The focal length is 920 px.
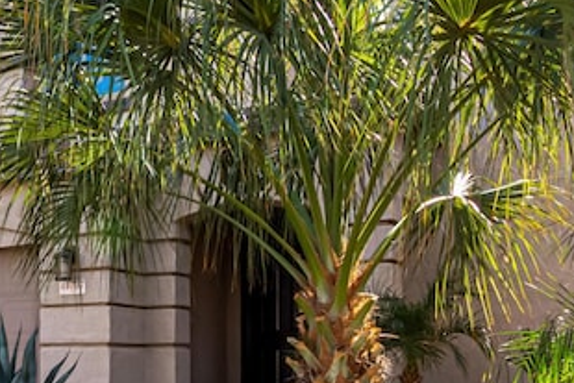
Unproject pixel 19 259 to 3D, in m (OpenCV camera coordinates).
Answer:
(-3.69, 0.96, 12.38)

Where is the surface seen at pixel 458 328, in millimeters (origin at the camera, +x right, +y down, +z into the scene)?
(1783, 1439, 10020)

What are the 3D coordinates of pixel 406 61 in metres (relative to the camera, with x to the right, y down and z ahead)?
(0.66, -0.73, 5.21)

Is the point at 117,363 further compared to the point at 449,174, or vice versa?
the point at 117,363

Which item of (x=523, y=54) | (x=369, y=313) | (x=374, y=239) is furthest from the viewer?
(x=374, y=239)

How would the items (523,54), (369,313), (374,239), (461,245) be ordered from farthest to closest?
(374,239) → (461,245) → (369,313) → (523,54)

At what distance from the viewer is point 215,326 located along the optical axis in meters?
14.3

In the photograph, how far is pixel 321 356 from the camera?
19.1 ft

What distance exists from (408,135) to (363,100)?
1.15ft

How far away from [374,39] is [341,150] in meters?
0.74

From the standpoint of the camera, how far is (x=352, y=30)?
199 inches

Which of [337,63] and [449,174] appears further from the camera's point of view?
[449,174]

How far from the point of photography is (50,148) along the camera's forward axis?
656 centimetres

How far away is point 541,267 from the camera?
475 inches

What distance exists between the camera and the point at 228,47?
5861 mm

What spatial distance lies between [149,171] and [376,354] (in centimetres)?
188

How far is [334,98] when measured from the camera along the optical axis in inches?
193

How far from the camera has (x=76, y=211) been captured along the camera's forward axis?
667 centimetres

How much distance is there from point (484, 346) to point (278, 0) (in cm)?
589

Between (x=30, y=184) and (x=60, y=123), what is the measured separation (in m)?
0.78

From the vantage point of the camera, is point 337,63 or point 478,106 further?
point 478,106

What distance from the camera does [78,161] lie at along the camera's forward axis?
649 centimetres

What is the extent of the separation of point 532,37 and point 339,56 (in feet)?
3.20
